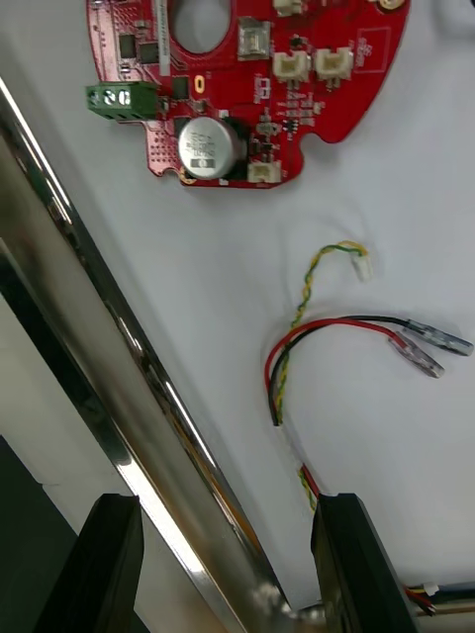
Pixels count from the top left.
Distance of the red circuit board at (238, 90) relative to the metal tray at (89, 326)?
about 9.3 centimetres
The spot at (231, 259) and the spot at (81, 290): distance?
about 5.6 centimetres
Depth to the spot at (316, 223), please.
about 13.1 centimetres
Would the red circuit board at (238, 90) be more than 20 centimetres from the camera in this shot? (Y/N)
N
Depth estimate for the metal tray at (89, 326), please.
about 14.4 centimetres
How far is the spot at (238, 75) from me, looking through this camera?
about 10.9 centimetres
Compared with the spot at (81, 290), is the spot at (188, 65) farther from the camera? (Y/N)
N
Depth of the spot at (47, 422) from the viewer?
about 19.6 centimetres
